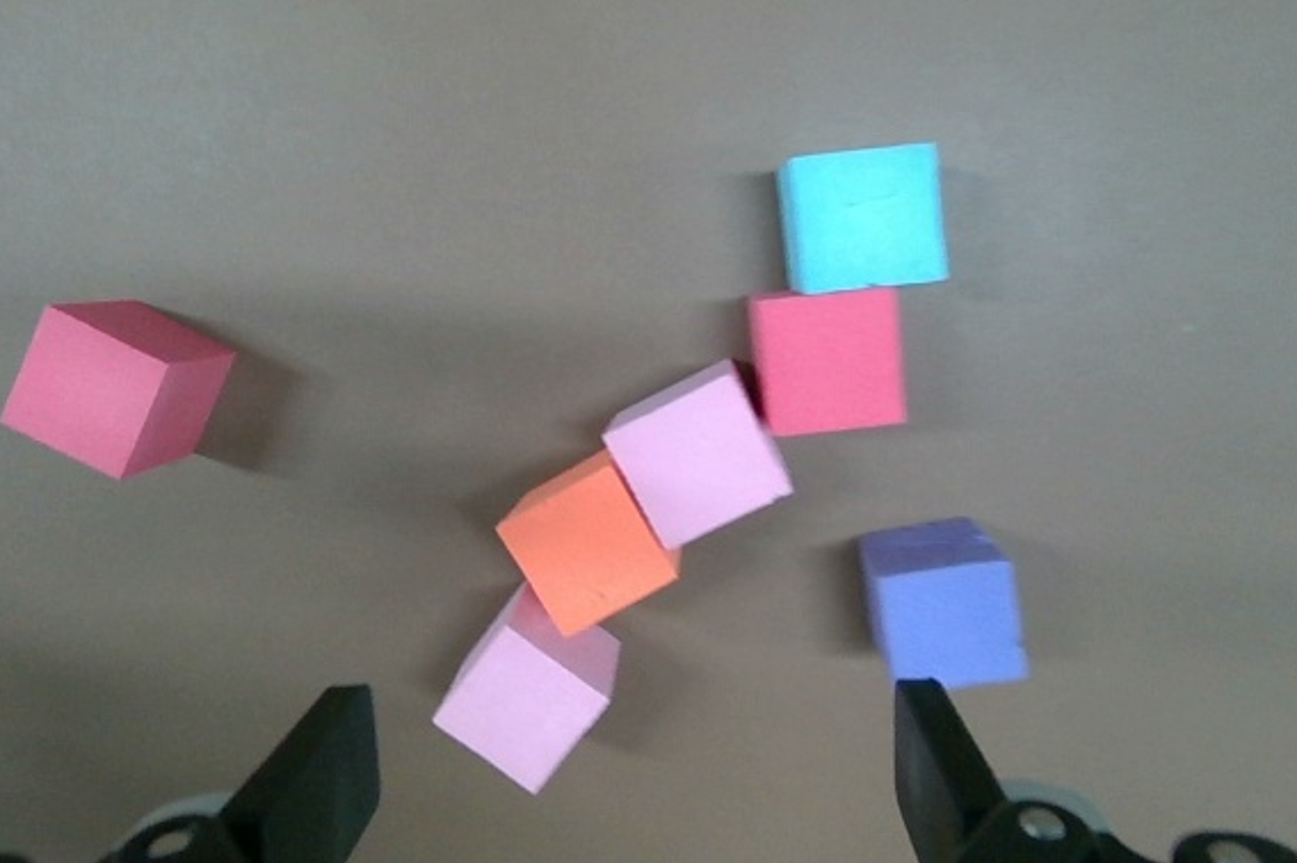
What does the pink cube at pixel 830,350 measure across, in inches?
approximately 2.4 inches
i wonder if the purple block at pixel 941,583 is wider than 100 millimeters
nope
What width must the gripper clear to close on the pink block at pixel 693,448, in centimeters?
approximately 6.4 centimeters
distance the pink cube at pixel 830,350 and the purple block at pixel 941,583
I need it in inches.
approximately 4.6 inches
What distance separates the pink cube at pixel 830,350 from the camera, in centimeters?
approximately 38.2 centimeters
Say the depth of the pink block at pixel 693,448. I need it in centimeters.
approximately 39.0 centimeters
